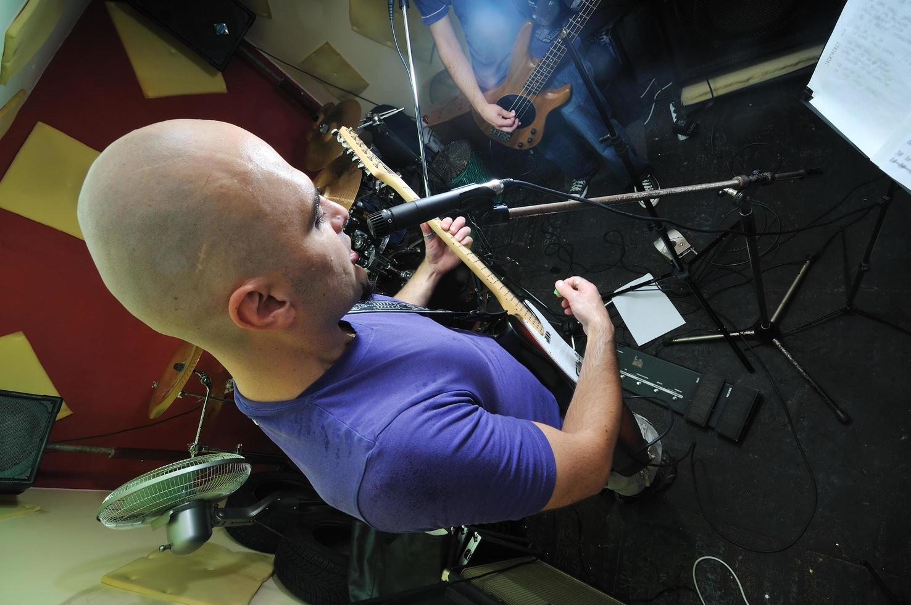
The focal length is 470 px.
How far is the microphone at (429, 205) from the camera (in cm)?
119.7
